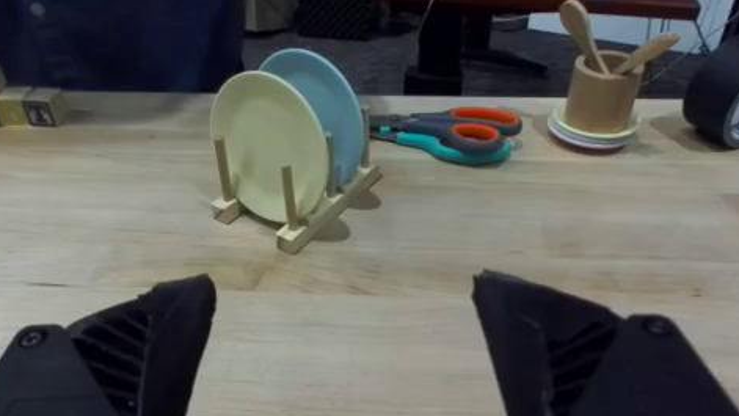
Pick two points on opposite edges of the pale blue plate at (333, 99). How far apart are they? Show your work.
Actual size ≈ 9.8 cm
Edges: (285, 49), (360, 156)
Size in the image = sqrt((360 - 285)^2 + (156 - 49)^2) = 131 px
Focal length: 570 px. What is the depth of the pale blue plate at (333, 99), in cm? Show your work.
Depth = focal length * actual size / size in the image = 570 * 9.8 / 131 = 42.6 cm
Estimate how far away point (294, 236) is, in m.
0.428
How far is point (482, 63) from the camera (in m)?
2.740
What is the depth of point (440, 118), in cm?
55.1
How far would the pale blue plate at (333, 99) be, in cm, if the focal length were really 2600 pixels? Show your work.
Depth = focal length * actual size / size in the image = 2600 * 9.8 / 131 = 194.5 cm
